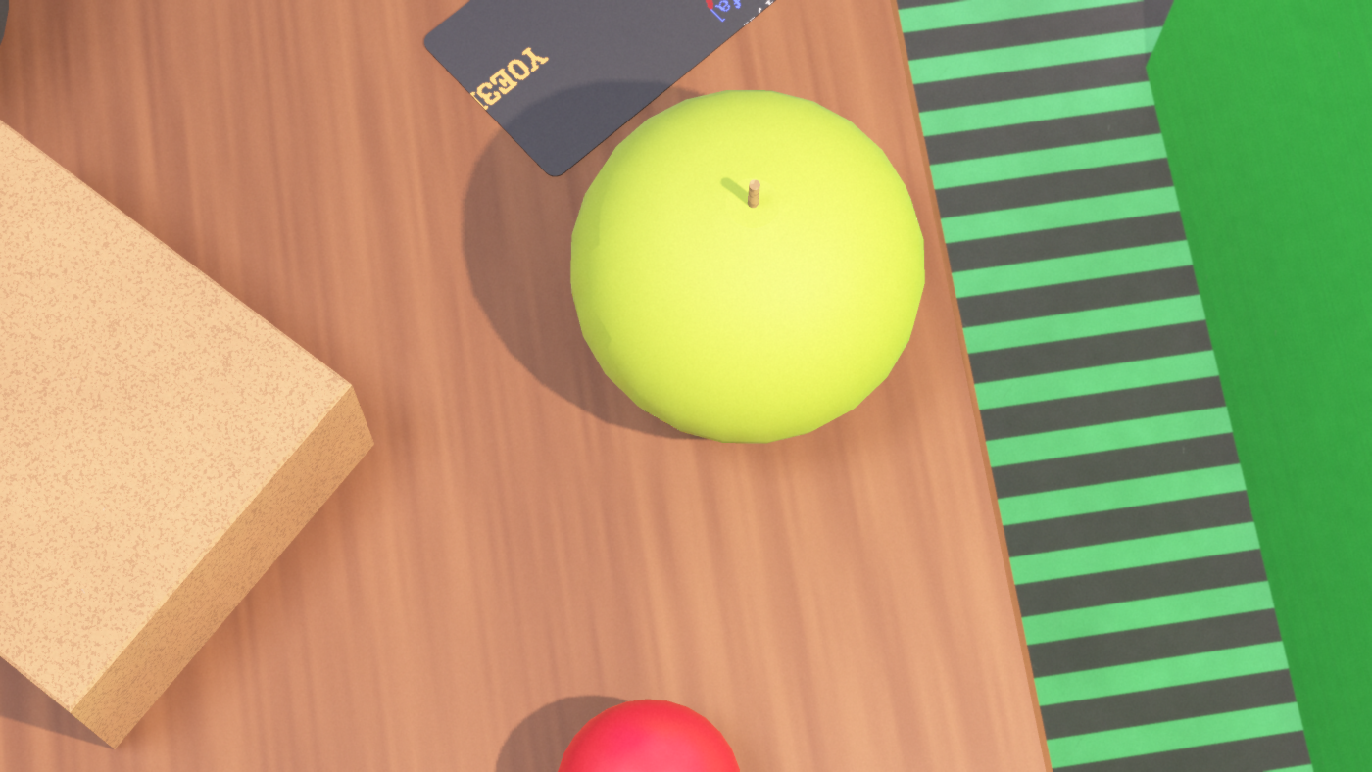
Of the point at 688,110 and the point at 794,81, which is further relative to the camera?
the point at 794,81

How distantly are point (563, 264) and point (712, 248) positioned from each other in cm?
8.8

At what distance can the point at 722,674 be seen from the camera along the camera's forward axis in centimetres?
58.0

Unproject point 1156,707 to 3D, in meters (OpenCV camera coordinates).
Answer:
(0.262, 0.179, 1.335)

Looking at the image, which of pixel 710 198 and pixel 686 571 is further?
pixel 686 571

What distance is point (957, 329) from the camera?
1.999ft

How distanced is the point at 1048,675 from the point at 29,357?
87.8 cm

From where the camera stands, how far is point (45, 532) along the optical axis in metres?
0.54

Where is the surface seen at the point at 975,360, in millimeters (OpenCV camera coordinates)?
(169, -15, 1400)

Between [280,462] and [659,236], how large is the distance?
0.10m

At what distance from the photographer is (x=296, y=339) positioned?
606 millimetres

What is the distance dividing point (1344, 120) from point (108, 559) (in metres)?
0.75

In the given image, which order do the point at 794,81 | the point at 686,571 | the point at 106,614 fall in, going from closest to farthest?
the point at 106,614 → the point at 686,571 → the point at 794,81

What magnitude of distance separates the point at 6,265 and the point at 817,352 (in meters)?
0.19

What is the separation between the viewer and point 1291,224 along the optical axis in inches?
48.35

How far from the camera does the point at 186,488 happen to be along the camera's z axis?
0.54 metres

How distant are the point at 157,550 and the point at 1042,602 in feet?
2.88

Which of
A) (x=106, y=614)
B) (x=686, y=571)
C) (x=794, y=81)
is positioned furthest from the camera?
(x=794, y=81)

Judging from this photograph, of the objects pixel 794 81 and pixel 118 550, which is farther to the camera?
pixel 794 81

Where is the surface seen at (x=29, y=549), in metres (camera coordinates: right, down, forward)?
(-0.148, 0.037, 0.539)

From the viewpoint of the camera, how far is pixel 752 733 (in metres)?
0.57

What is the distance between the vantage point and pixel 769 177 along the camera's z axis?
0.54 meters

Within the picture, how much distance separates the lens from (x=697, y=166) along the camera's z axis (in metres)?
0.54
